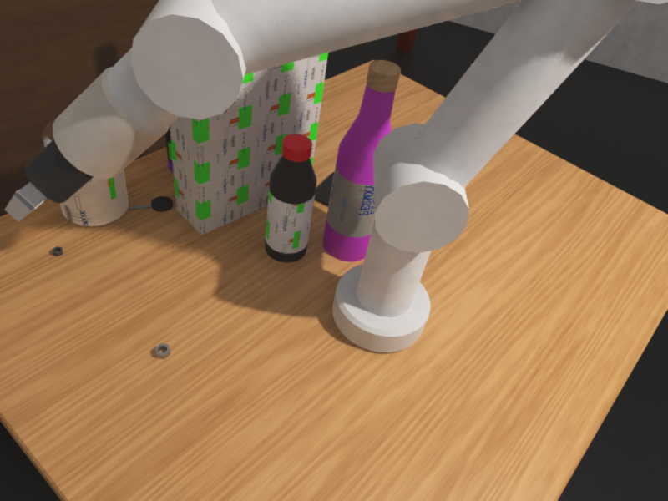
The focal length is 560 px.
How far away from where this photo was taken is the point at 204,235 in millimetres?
661

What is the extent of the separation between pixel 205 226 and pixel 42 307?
19.1cm

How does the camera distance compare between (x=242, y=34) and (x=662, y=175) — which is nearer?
(x=242, y=34)

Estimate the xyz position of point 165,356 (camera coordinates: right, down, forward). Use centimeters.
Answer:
(-16.0, 10.1, 53.3)

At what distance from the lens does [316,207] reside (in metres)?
0.725

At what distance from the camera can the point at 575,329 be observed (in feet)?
2.089

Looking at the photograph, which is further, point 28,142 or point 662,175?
point 662,175

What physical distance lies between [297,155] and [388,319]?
0.187 meters

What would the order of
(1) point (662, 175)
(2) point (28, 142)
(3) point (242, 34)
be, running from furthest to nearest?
(1) point (662, 175) → (2) point (28, 142) → (3) point (242, 34)

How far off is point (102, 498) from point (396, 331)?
292mm

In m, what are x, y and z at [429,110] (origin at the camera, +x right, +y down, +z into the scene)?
(0.161, -0.235, 0.943)

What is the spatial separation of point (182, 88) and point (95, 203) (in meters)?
0.279

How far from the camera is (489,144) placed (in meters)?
0.420

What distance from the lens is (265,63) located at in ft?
1.303

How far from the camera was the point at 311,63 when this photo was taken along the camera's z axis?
2.005 ft

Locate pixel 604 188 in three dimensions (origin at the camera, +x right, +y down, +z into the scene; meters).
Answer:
(0.410, -0.094, 0.850)

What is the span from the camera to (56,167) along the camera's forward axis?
0.455 metres

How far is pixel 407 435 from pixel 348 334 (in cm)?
11.5

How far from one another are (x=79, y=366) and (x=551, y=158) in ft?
2.411

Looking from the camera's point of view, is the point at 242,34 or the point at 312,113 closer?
the point at 242,34

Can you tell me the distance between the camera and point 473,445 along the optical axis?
1.695 ft

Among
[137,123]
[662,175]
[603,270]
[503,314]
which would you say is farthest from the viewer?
[662,175]

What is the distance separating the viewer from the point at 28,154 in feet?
3.250
